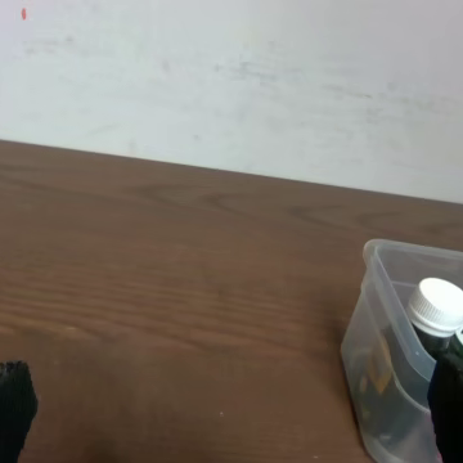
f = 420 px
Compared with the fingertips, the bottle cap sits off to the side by 12.2 centimeters to the right.
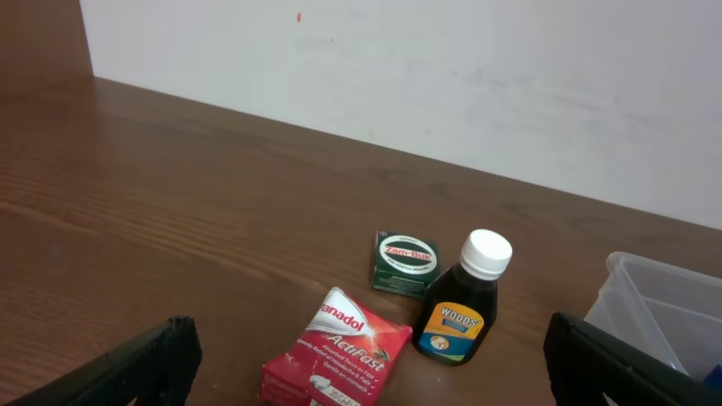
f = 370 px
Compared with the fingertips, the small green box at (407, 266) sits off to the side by 4.1 centimeters to the right.
